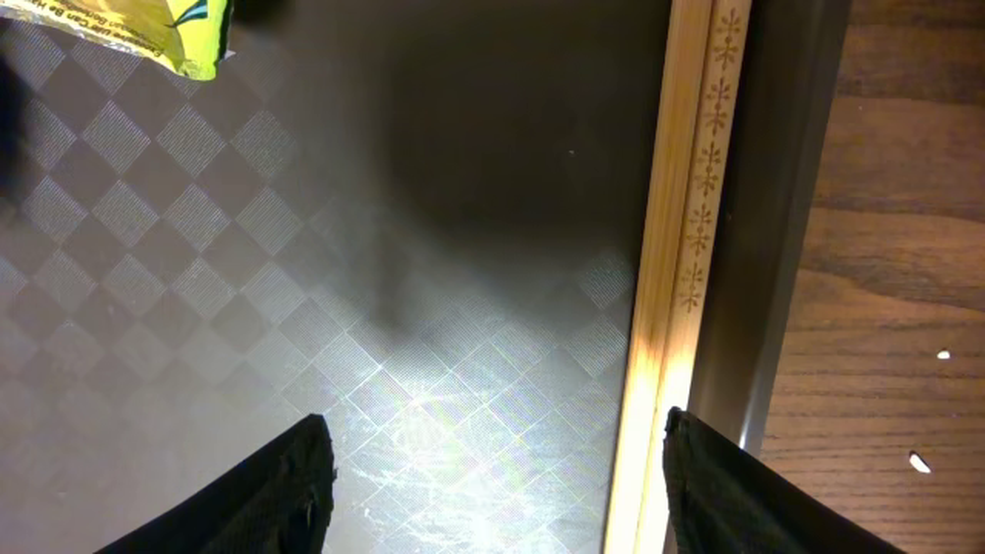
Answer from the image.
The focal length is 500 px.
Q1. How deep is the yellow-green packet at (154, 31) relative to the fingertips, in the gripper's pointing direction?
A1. It's 3.4 cm.

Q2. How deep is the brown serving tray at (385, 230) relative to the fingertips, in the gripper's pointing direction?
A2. It's 4.1 cm.

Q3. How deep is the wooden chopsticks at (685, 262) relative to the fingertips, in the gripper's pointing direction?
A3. It's 3.5 cm.

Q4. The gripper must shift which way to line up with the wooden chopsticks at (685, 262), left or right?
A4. Should be right.

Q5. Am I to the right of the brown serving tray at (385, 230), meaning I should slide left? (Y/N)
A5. Y

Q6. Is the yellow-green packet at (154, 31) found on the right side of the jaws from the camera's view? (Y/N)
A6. N

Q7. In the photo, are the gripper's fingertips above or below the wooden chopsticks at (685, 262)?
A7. In the photo, the gripper's fingertips are below the wooden chopsticks at (685, 262).

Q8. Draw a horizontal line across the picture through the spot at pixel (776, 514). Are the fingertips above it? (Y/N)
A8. Y.

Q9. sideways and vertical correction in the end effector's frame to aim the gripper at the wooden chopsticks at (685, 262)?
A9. Move the gripper 4.6 cm right and 2.6 cm up.

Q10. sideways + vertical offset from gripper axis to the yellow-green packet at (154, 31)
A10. You'd move 6.4 cm left and 7.4 cm up.

